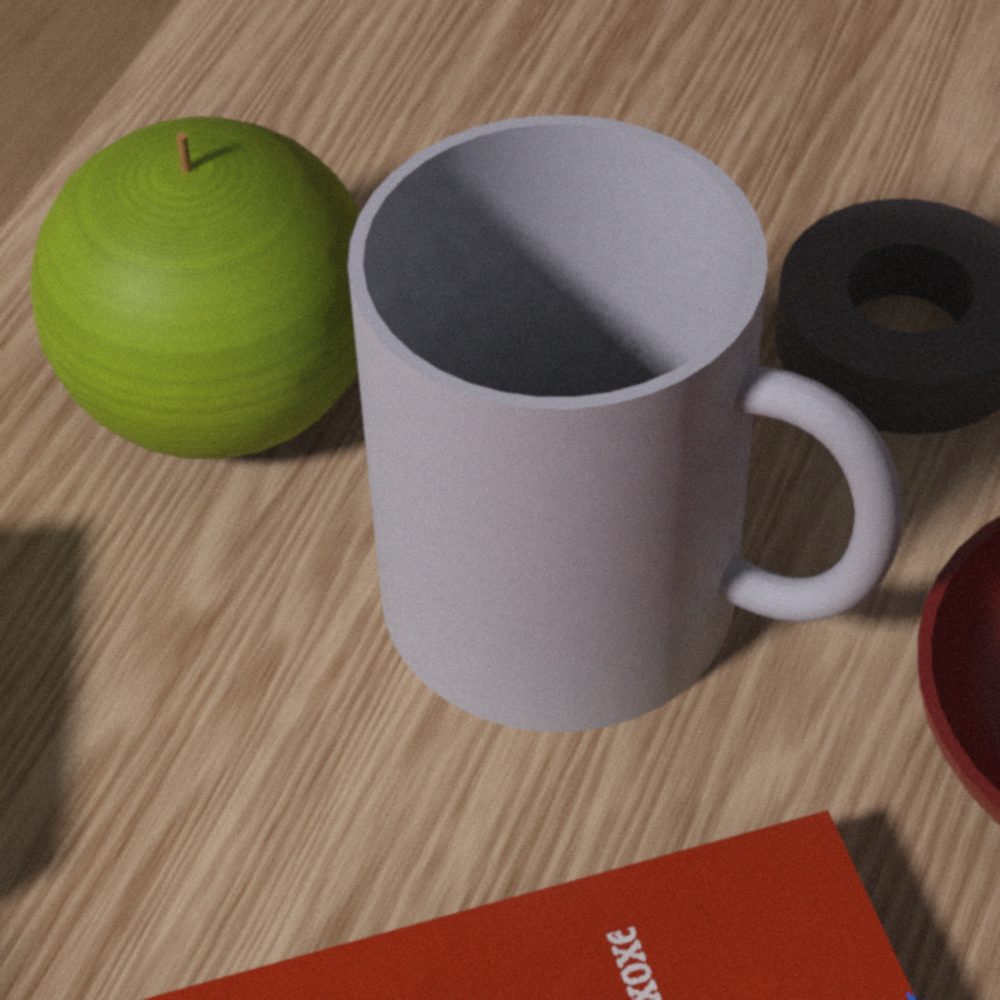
d(the mug seen at 588,496, the point at 874,512): 0.06 m.
measured depth of the mug seen at 588,496: 0.46 m.
range the point at 972,265 to the point at 30,678: 0.26 m.
range the point at 646,634 to the point at 207,309: 0.12 m.
farther from camera (the point at 972,265 vs the point at 874,512): The point at 972,265.
depth to the point at 646,634: 0.50 m.
the point at 30,678 depth estimate: 0.54 m.
